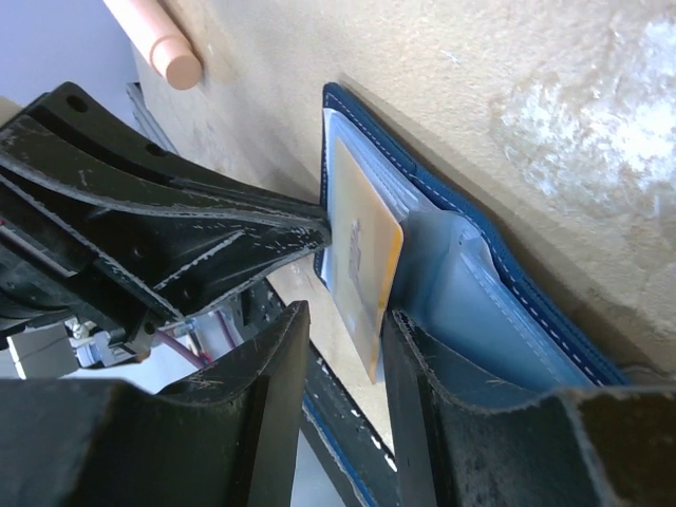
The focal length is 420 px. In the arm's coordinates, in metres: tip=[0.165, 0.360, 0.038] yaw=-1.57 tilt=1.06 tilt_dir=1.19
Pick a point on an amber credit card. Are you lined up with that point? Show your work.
Amber credit card: pixel (367, 232)
Spot straight below the gripper: (364, 301)
Error right in the image: about 0.002 m
Error up in the image: about 0.029 m
Image right, in the arm's axes = (cos(yaw), sin(yaw)) = (cos(-1.57), sin(-1.57)) = (0.001, -1.000)
Image up, in the arm's axes = (-sin(yaw), cos(yaw)) = (1.000, 0.001)
Move = error right * image right + error up * image up = 0.002 * (0.001, -1.000) + 0.029 * (1.000, 0.001) = (0.029, -0.002) m
New position = tip + move = (0.165, 0.360) + (0.029, -0.002) = (0.194, 0.358) m
Length of the move = sqrt(0.029^2 + (-0.002)^2) = 0.029 m
Lined up (within 0.02 m)? 0.029 >= 0.02, so no
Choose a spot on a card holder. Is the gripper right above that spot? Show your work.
Card holder: pixel (489, 321)
Spot straight below the gripper: (364, 301)
Error right in the image: about 0.050 m
Error up in the image: about 0.023 m (as if seen from straight overhead; perspective puts the point's pixel below the landing spot)
Image right, in the arm's axes = (cos(yaw), sin(yaw)) = (cos(-1.57), sin(-1.57)) = (0.001, -1.000)
Image up, in the arm's axes = (-sin(yaw), cos(yaw)) = (1.000, 0.001)
Move = error right * image right + error up * image up = 0.050 * (0.001, -1.000) + 0.023 * (1.000, 0.001) = (0.023, -0.050) m
New position = tip + move = (0.165, 0.360) + (0.023, -0.050) = (0.188, 0.310) m
Length of the move = sqrt(0.023^2 + (-0.050)^2) = 0.055 m
Lined up (within 0.02 m)? 0.055 >= 0.02, so no
